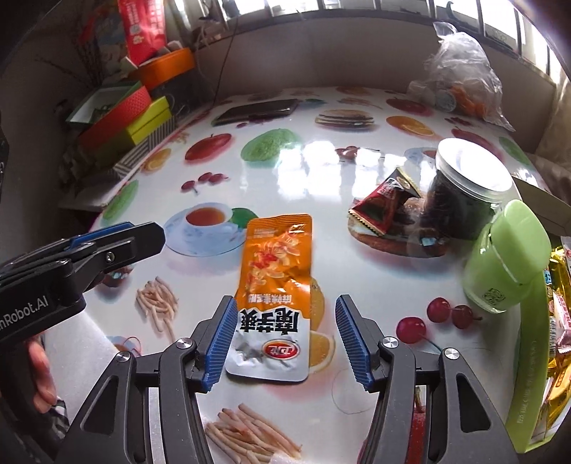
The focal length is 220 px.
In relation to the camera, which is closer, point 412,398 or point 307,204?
point 412,398

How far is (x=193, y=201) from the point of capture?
0.24 metres

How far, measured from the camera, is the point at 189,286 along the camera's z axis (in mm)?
168

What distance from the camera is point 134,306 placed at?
167mm

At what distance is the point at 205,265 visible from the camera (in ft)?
0.58

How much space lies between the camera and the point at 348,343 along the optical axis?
0.09 m

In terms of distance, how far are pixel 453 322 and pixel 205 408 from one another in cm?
17.5

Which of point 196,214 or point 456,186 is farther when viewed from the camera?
point 196,214

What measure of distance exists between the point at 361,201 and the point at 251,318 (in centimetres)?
12.8

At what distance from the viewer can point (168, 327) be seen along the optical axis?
149 millimetres

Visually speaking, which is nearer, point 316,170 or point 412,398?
point 412,398

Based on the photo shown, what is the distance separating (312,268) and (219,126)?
0.36m

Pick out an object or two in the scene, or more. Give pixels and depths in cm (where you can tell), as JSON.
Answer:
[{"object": "red-brown packet", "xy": [381, 205], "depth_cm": 16.0}, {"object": "green bottle", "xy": [506, 257]}, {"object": "clear lid", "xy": [476, 167]}, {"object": "green box", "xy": [535, 357]}, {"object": "orange snack packet", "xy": [277, 285], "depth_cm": 14.5}]

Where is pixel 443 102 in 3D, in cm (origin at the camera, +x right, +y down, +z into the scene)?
(31.9, -28.1, 28.5)

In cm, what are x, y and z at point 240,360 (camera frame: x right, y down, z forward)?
(-2.8, 7.5, 12.4)

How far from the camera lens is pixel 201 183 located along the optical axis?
25.6 cm

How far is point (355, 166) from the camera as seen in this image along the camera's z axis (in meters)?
0.22

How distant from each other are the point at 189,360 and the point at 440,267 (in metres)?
0.17
